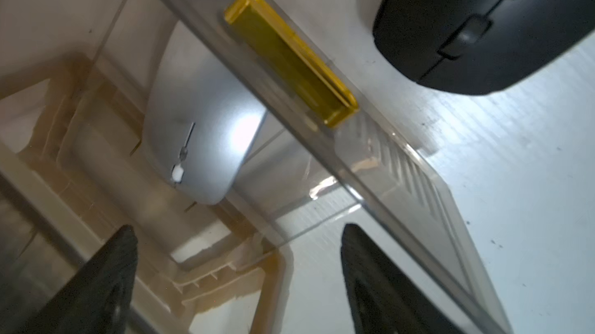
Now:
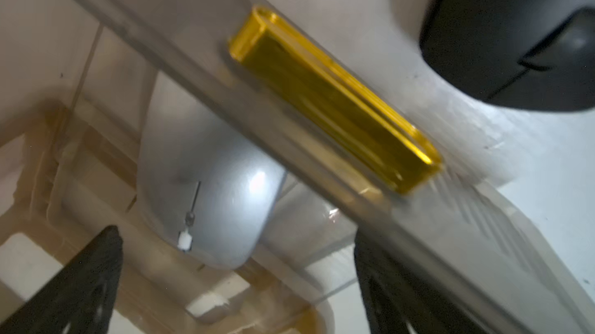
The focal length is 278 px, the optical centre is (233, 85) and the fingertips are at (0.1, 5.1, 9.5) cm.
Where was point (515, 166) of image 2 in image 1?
[444, 141]
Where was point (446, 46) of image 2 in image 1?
[390, 36]
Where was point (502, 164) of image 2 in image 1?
[433, 138]
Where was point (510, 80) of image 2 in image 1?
[432, 66]
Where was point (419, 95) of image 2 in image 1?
[376, 77]
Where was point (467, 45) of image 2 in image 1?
[403, 35]
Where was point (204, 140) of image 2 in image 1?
[200, 88]
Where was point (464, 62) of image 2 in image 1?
[402, 49]
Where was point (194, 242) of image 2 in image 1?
[184, 175]
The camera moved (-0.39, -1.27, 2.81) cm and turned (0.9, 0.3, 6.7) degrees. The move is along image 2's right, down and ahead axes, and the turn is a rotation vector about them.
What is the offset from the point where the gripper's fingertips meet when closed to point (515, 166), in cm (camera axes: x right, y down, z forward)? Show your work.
Match in image 1: (444, 141)
Lens distortion: small
Corrected for the turn = (444, 141) rotated by (-0.9, -0.3, -6.7) degrees = (448, 120)
Disparity in x = 448 - 515 = -67 px
Pixels from centre = 448 - 233 = 215 px
Depth = (focal length · move right - pixels from centre · move ahead) / disparity = (278 · (-0.39) - 215 · 2.81) / (-67) = (-108.42 - 604.15) / (-67) = -712.57 / (-67) = 10.6 cm
Right of the camera ≈ 10.8 cm
Down from the camera ≈ 2.9 cm
From the fingertips = (right, down, depth) - fingertips = (10.8, 2.9, 10.6) - (0.1, 5.1, 9.5) = (10.7, -2.2, 1.1) cm
Between the fingers? no
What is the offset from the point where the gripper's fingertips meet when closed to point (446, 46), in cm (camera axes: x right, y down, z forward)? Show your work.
Match in image 1: (390, 36)
Lens distortion: small
Corrected for the turn = (390, 36) rotated by (-0.9, -0.3, -6.7) degrees = (381, 23)
Disparity in x = 381 - 446 = -65 px
Pixels from centre = 381 - 233 = 148 px
Depth = (focal length · move right - pixels from centre · move ahead) / disparity = (278 · (-0.39) - 148 · 2.81) / (-65) = (-108.42 - 415.88) / (-65) = -524.3 / (-65) = 8.1 cm
Right of the camera = (x - centre x) · depth / focal length = (446 - 233) · 8.1 / 278 = 6.2 cm
Down from the camera = (y - centre y) · depth / focal length = (46 - 85) · 8.1 / 278 = -1.1 cm
From the fingertips = (right, down, depth) - fingertips = (6.2, -1.1, 8.1) - (0.1, 5.1, 9.5) = (6.1, -6.2, -1.4) cm
Between the fingers? no
